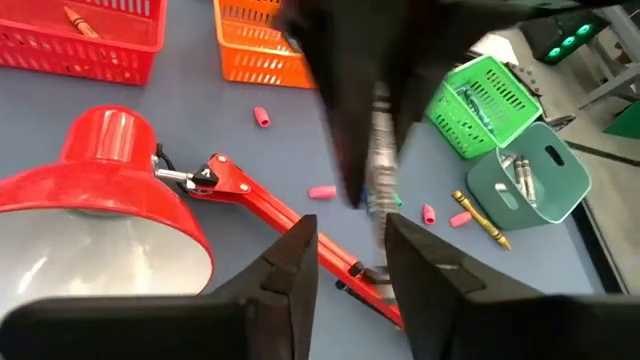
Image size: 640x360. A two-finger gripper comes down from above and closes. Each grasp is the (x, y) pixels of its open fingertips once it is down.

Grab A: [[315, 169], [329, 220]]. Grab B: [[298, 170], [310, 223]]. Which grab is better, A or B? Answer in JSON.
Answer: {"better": "A", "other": "slips"}

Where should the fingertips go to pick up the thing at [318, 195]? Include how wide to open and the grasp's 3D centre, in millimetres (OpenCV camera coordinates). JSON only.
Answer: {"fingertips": [[318, 179], [322, 210]], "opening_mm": 31, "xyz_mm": [3, 16, 310]}

